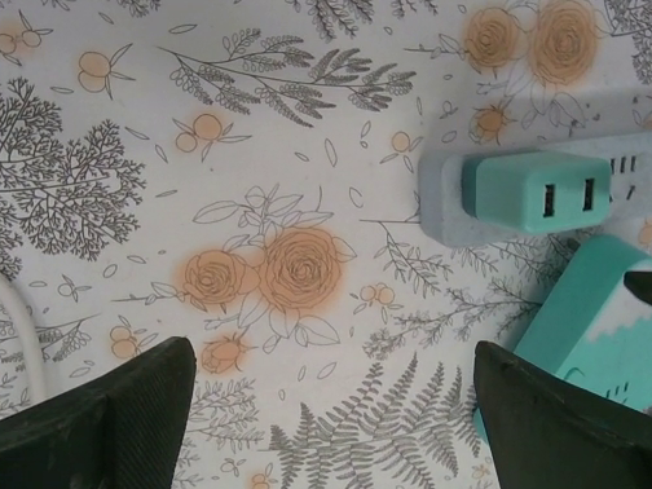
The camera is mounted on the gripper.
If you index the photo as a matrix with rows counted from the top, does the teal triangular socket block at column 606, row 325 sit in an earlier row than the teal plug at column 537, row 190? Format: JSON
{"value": "no"}
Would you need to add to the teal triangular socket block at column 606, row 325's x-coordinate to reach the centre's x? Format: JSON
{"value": "no"}
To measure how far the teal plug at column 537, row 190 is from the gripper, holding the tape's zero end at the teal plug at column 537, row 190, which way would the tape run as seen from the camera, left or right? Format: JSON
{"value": "left"}
